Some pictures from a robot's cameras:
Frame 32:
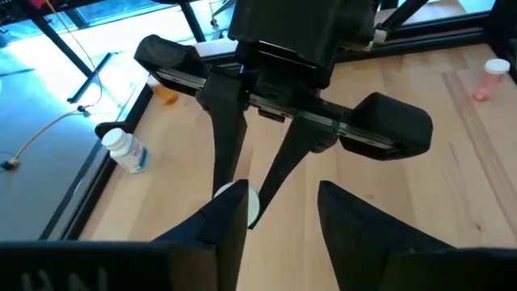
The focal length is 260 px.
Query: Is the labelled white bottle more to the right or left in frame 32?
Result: Left.
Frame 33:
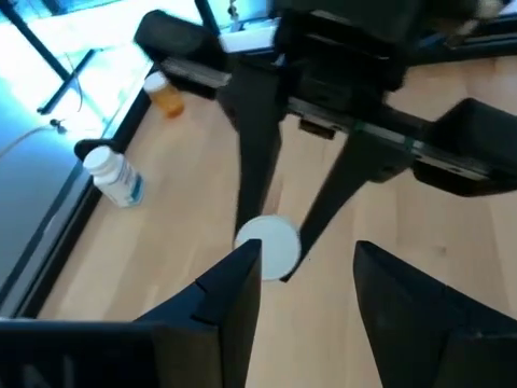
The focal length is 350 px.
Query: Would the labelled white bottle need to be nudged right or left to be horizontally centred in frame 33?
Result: Right.
